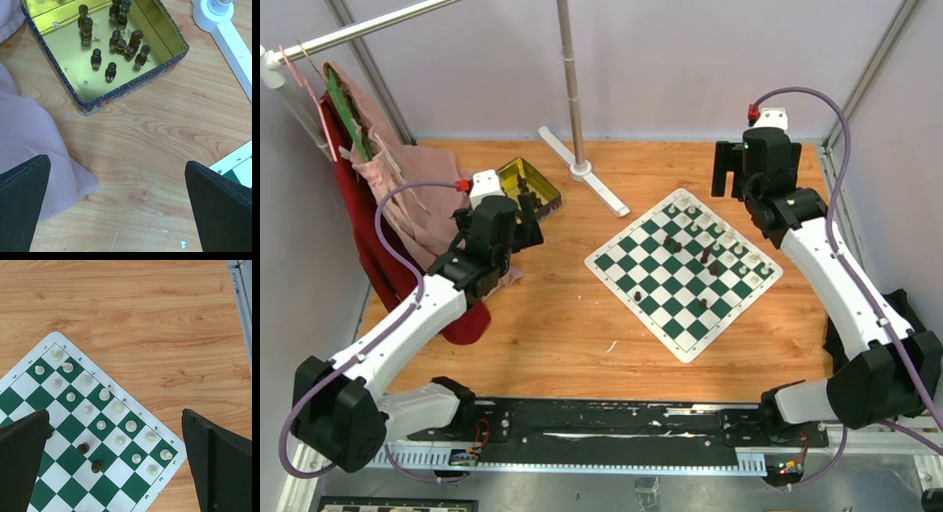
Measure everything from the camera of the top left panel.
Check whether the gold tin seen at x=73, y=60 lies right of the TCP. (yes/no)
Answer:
no
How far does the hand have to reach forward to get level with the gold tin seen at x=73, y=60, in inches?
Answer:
Around 8.8 inches to go.
